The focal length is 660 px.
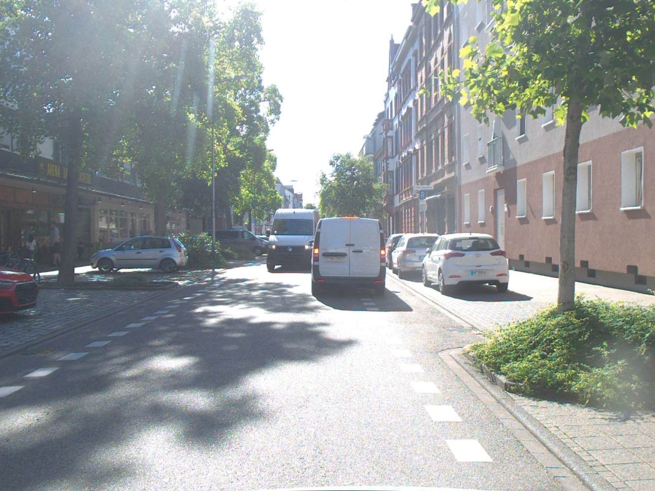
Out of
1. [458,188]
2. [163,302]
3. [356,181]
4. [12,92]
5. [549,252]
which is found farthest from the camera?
[356,181]

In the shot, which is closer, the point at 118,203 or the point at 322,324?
the point at 322,324

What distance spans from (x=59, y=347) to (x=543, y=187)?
53.9ft

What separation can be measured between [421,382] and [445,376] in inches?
16.1

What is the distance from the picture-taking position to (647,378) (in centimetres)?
602

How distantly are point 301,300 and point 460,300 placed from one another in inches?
146

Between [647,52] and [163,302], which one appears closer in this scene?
[647,52]

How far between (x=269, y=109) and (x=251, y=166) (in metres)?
6.67

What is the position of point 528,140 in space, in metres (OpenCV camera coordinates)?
(7.06, -3.51, 22.99)

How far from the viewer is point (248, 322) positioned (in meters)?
11.7

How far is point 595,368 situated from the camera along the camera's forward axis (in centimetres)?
626

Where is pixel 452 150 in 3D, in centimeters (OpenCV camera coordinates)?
(703, -506, 3680)

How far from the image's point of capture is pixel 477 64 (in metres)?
6.51

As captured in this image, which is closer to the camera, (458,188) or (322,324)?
(322,324)

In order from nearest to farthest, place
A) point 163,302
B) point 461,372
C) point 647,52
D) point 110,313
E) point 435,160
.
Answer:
point 647,52, point 461,372, point 110,313, point 163,302, point 435,160

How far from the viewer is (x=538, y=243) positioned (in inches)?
868

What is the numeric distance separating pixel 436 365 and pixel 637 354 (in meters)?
2.41

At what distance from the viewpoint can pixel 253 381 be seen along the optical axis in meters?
7.05

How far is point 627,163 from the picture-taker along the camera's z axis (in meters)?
15.8

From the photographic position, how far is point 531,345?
710 centimetres

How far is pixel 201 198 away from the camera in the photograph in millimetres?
42067

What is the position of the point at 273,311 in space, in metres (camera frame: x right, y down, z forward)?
(-1.09, 1.26, 13.29)

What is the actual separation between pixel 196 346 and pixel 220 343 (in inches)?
14.3
